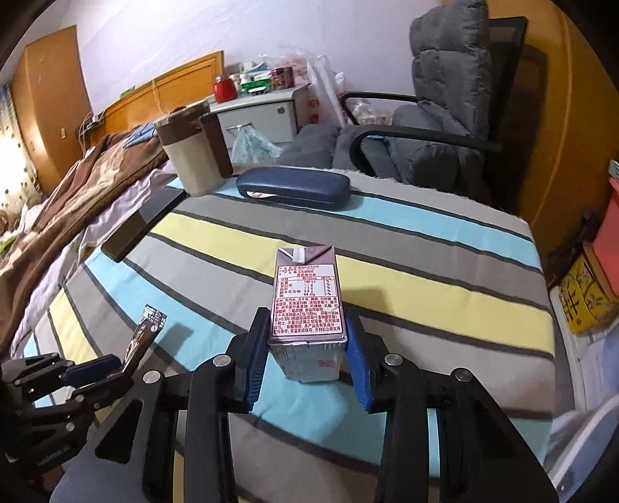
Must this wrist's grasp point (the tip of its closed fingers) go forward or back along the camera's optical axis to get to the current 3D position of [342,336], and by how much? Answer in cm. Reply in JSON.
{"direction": "back", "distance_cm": 2.6}

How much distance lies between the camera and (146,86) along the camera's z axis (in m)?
0.932

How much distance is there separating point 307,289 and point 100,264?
34.3cm

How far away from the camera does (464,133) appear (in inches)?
12.44

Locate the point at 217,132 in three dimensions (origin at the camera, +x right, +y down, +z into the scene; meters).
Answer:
(-0.124, -0.181, 0.298)

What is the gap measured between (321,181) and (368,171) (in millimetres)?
125

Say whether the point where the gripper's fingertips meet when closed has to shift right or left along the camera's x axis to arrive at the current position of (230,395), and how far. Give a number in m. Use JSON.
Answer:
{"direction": "left", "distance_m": 0.025}

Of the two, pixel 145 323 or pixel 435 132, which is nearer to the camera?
pixel 145 323

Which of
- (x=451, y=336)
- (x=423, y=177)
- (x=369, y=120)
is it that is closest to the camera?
(x=451, y=336)

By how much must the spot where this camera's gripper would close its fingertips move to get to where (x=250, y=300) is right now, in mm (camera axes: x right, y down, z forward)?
(-47, 2, 76)

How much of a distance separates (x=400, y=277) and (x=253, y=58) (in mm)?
1248

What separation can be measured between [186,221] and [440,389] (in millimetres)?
338

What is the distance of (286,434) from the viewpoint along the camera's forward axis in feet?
0.406

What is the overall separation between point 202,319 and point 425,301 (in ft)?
0.642

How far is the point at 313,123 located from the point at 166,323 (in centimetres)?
96.5

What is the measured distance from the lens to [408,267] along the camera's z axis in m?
0.207

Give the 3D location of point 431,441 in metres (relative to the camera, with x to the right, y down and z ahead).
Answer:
(0.084, 0.121, 0.102)

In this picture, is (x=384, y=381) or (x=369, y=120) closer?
(x=384, y=381)

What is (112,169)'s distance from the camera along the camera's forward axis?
78.0 centimetres

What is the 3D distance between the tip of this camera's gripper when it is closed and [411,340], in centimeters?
9.1

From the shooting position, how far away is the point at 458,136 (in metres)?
0.317

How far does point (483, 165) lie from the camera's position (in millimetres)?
344

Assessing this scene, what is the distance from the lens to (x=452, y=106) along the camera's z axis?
31.9cm

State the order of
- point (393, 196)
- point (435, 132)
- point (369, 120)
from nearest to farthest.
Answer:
1. point (393, 196)
2. point (435, 132)
3. point (369, 120)

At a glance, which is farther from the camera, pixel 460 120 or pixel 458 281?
pixel 460 120

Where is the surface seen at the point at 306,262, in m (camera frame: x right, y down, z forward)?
(0.002, 0.004, 0.142)

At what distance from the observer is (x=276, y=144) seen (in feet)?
2.384
